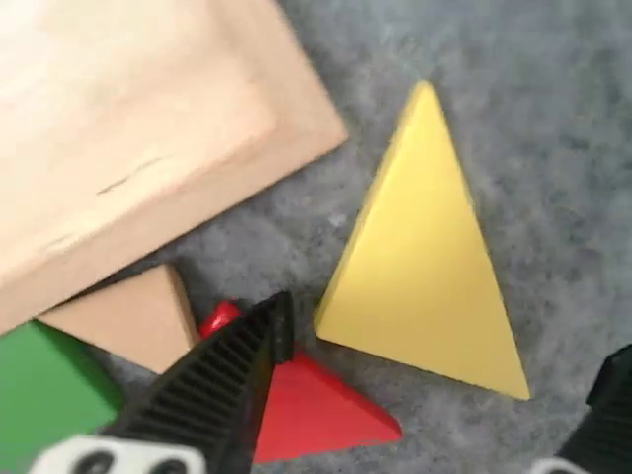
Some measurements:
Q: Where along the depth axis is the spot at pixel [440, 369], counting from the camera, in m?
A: 0.125 meters
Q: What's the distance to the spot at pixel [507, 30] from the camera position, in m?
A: 0.107 meters
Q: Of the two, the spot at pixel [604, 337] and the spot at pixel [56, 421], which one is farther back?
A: the spot at pixel [604, 337]
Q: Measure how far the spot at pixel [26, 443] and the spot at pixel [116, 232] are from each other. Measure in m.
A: 0.066 meters
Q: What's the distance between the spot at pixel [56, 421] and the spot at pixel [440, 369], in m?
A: 0.103 meters
